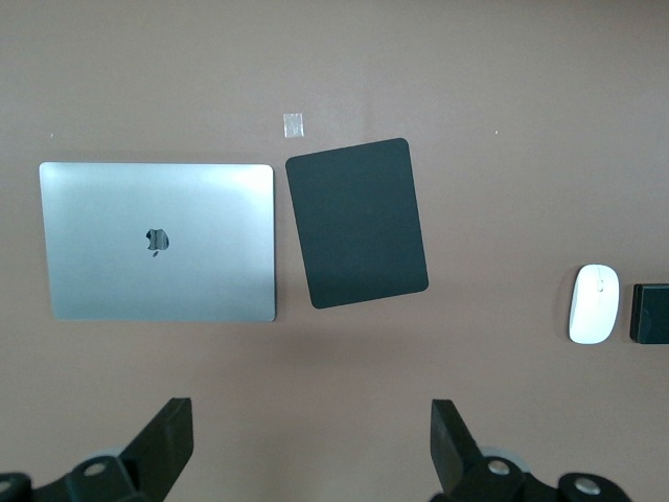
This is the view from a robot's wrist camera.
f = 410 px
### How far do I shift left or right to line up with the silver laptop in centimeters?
Measured left/right from the fingertips, the silver laptop sits 23.6 centimeters to the left.

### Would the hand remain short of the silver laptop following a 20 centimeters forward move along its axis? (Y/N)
Y

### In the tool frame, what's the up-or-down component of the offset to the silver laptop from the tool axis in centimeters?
In the wrist view, the vertical jog that puts the tool tip in line with the silver laptop is 4.9 centimeters up.

